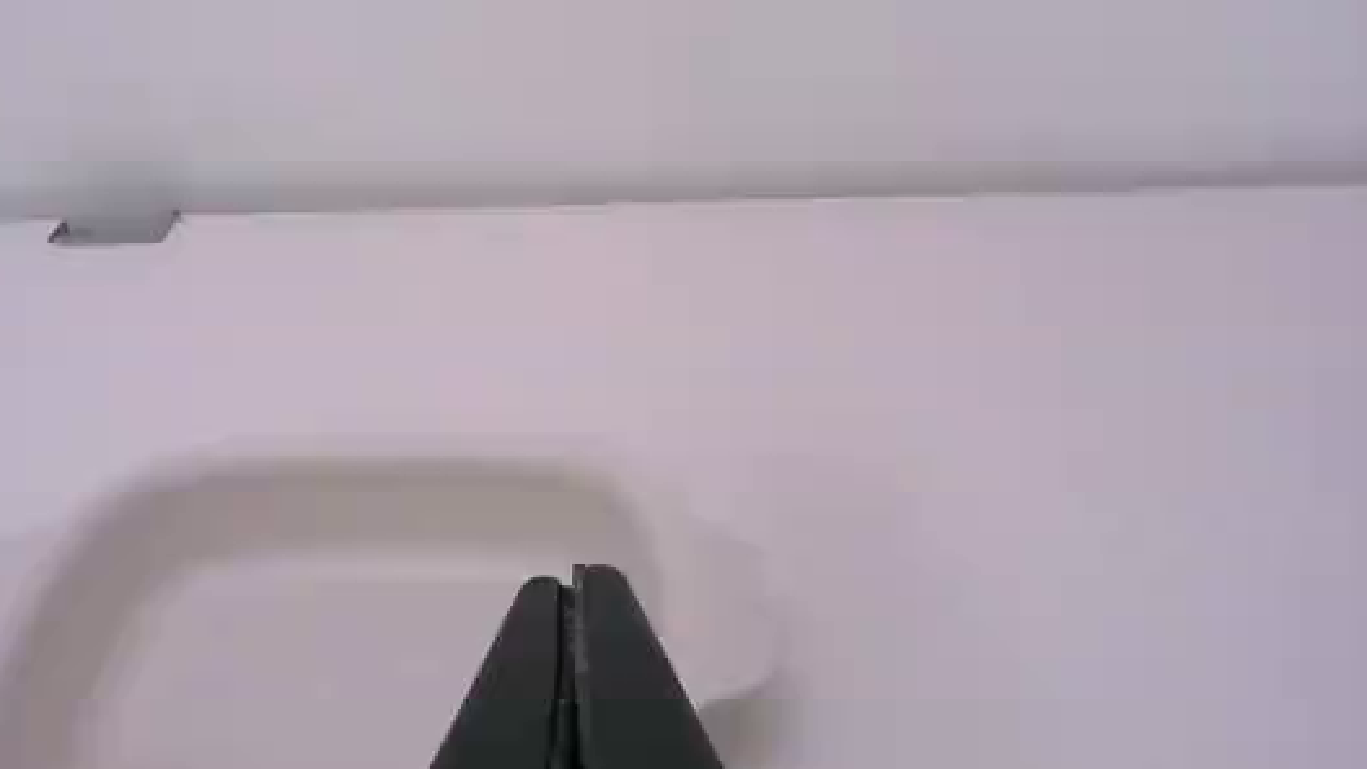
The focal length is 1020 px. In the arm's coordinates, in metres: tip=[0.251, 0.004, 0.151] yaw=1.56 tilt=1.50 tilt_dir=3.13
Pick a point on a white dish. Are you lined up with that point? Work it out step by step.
White dish: at (125, 656)
Spot straight below the gripper: below the picture
Error right in the picture ≈ -0.146 m
Error up in the picture ≈ 0.148 m
Picture right, in the arm's axes = (cos(yaw), sin(yaw)) = (cos(1.56), sin(1.56)) = (0.011, 1.000)
Picture up, in the arm's axes = (-sin(yaw), cos(yaw)) = (-1.000, 0.011)
Move = error right * picture right + error up * picture up = -0.146 * (0.011, 1.000) + 0.148 * (-1.000, 0.011) = (-0.150, -0.144) m
Target = tip + move = (0.251, 0.004) + (-0.150, -0.144) = (0.101, -0.140) m
Length of the move = sqrt((-0.150)^2 + (-0.144)^2) = 0.208 m
Lined up (within 0.02 m)? 0.208 >= 0.02, so no
